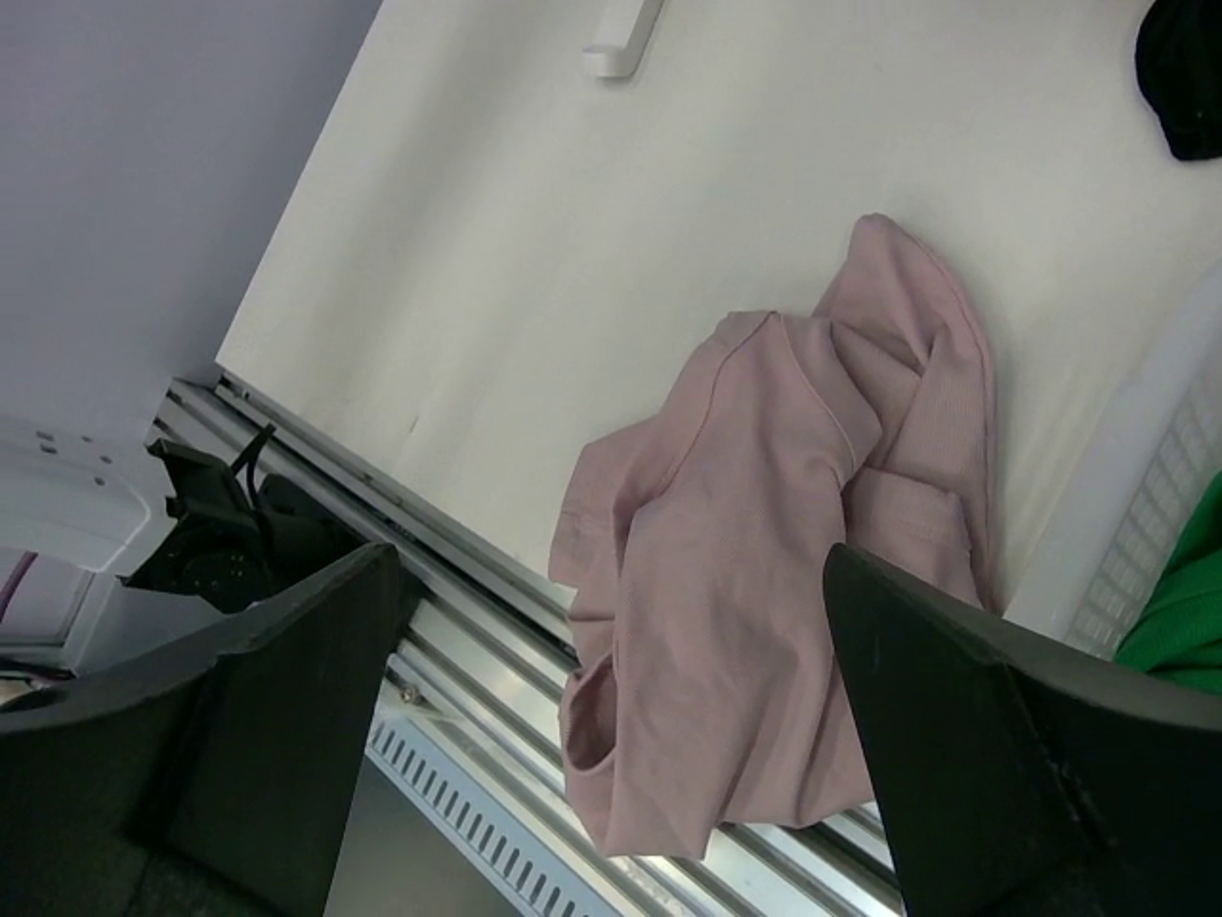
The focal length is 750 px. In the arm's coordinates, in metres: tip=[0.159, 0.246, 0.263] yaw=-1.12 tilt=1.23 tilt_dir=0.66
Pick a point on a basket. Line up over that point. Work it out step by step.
Basket: at (1152, 457)
Spot straight below the gripper: (888, 637)
Offset right in the picture ≈ 0.107 m
Offset up in the picture ≈ 0.045 m
Picture right, in the arm's axes = (cos(yaw), sin(yaw)) = (cos(-1.12), sin(-1.12)) = (0.436, -0.900)
Picture up, in the arm's axes = (-sin(yaw), cos(yaw)) = (0.900, 0.436)
Move = offset right × picture right + offset up × picture up = 0.107 × (0.436, -0.900) + 0.045 × (0.900, 0.436) = (0.087, -0.077) m
Target = tip + move = (0.159, 0.246) + (0.087, -0.077) = (0.246, 0.169) m
Distance to move = √(0.087² + (-0.077)²) = 0.116 m
Lined up before the move (within 0.02 m)? 0.116 ≥ 0.02, so no
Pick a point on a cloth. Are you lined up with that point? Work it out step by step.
Cloth: at (837, 425)
Spot straight below the gripper: (888, 637)
Offset right in the picture ≈ -0.002 m
Offset up in the picture ≈ 0.091 m
Picture right, in the arm's axes = (cos(yaw), sin(yaw)) = (cos(-1.12), sin(-1.12)) = (0.436, -0.900)
Picture up, in the arm's axes = (-sin(yaw), cos(yaw)) = (0.900, 0.436)
Move = offset right × picture right + offset up × picture up = -0.002 × (0.436, -0.900) + 0.091 × (0.900, 0.436) = (0.081, 0.041) m
Target = tip + move = (0.159, 0.246) + (0.081, 0.041) = (0.240, 0.287) m
Distance to move = √(0.081² + 0.041²) = 0.091 m
Lined up (within 0.02 m)? 0.091 ≥ 0.02, so no
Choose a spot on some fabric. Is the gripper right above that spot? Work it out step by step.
Fabric: at (1177, 48)
Spot straight below the gripper: (888, 637)
Offset right in the picture ≈ 0.157 m
Offset up in the picture ≈ 0.244 m
Picture right, in the arm's axes = (cos(yaw), sin(yaw)) = (cos(-1.12), sin(-1.12)) = (0.436, -0.900)
Picture up, in the arm's axes = (-sin(yaw), cos(yaw)) = (0.900, 0.436)
Move = offset right × picture right + offset up × picture up = 0.157 × (0.436, -0.900) + 0.244 × (0.900, 0.436) = (0.288, -0.035) m
Target = tip + move = (0.159, 0.246) + (0.288, -0.035) = (0.447, 0.211) m
Distance to move = √(0.288² + (-0.035)²) = 0.290 m
Lined up (within 0.02 m)? 0.290 ≥ 0.02, so no
